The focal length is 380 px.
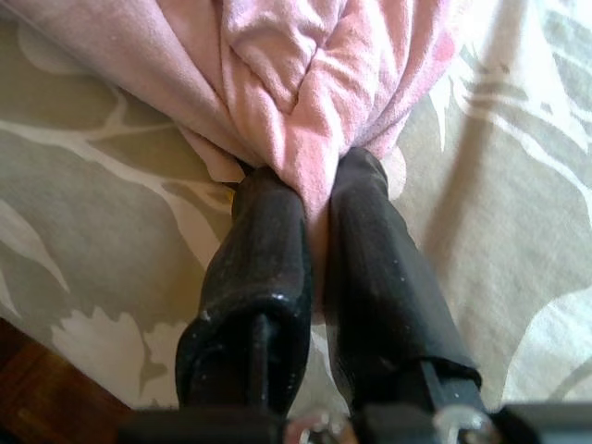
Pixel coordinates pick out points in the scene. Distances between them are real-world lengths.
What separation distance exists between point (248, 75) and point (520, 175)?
0.285ft

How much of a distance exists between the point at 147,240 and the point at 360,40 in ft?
0.25

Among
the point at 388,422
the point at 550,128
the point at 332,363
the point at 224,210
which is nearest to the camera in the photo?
the point at 388,422

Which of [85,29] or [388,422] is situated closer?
[388,422]

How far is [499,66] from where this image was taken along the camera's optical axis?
12.3 cm

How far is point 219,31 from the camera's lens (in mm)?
86

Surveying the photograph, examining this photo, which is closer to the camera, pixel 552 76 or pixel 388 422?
pixel 388 422

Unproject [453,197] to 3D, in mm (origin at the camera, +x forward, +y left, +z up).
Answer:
(108, -47, 7)

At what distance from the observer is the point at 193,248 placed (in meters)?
0.10

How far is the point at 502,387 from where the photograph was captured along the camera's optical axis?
0.09 m

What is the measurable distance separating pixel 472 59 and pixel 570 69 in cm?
3.7

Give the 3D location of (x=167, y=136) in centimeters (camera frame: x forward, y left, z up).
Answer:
(10.2, 3.4, 2.3)

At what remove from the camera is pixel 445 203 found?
10.8 centimetres

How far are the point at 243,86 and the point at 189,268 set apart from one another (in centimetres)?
5.0

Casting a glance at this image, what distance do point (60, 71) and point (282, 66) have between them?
0.217 ft

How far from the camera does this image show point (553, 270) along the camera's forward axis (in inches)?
4.08

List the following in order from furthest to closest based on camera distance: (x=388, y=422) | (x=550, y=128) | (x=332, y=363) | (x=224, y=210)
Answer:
(x=550, y=128) → (x=224, y=210) → (x=332, y=363) → (x=388, y=422)

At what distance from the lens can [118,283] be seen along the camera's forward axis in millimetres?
100

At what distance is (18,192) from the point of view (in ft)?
0.33

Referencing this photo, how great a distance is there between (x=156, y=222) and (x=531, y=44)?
13.8 cm

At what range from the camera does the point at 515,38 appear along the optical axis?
0.13m

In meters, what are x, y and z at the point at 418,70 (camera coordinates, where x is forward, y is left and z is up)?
(0.104, -0.036, 0.042)

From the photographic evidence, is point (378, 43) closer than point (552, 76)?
Yes
